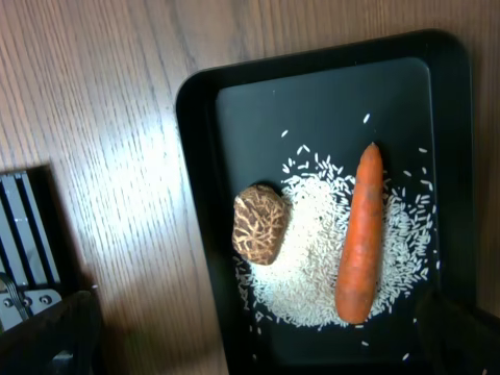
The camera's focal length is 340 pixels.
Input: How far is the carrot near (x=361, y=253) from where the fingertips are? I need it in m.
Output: The carrot near (x=361, y=253) is located 0.173 meters from the end effector's fingertips.
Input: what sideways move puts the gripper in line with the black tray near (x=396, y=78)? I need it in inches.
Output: The side offset from the fingertips to the black tray near (x=396, y=78) works out to 3.9 inches right.
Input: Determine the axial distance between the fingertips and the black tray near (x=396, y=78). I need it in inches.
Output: The remaining forward travel before the fingers are even with the black tray near (x=396, y=78) is 7.0 inches.
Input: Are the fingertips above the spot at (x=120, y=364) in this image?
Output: Yes.
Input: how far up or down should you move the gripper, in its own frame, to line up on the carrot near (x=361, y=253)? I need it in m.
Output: The up/down offset of the carrot near (x=361, y=253) from the tool axis, in the gripper frame, is 0.081 meters down.
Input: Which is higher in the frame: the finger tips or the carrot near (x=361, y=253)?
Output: In the frame, the carrot near (x=361, y=253) appears higher than the finger tips.
